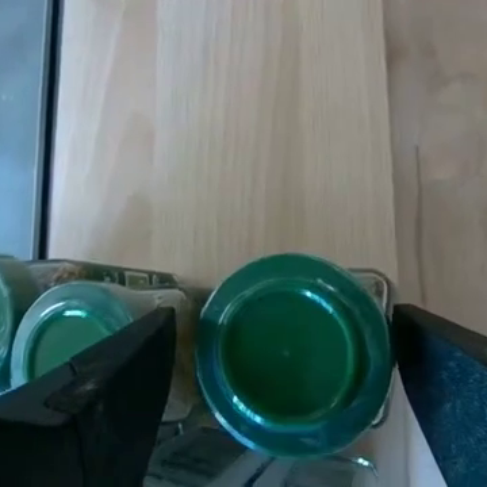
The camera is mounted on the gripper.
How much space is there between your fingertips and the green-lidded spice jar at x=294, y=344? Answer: About 15 millimetres straight-line.
